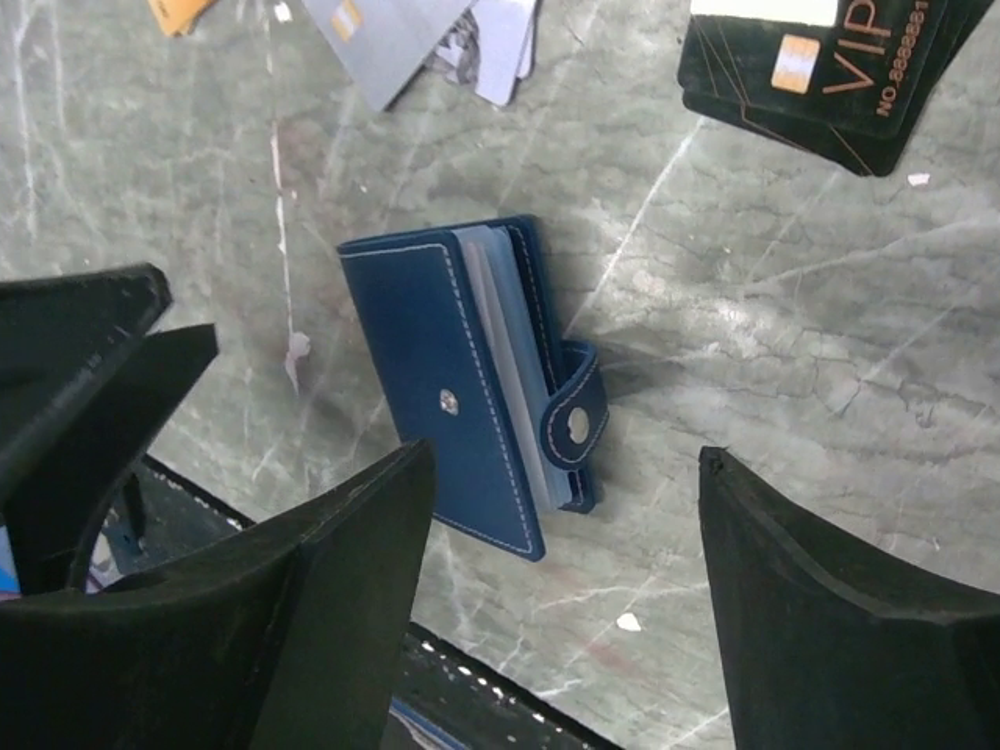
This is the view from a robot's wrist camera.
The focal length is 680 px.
**If you number the objects in this photo along a horizontal line so that the wallet at x=491, y=386 gets a larger number than the black card at x=832, y=74, do you start counting from the right or left?**
right

**If I put my fingers on the left side of the black card at x=832, y=74, from the camera's view, are they between the black card at x=832, y=74 and the wallet at x=491, y=386?**
yes

